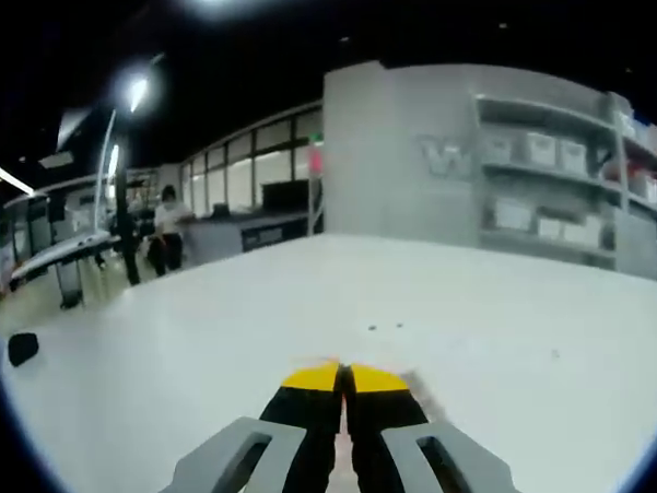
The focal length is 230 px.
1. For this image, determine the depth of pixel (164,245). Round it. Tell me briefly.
2.2 m or so.
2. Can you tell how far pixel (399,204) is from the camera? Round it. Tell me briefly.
Estimated at 1.2 m.
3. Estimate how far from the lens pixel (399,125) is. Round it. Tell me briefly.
Maybe 2.2 m.
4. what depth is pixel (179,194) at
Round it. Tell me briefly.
Close to 4.9 m.
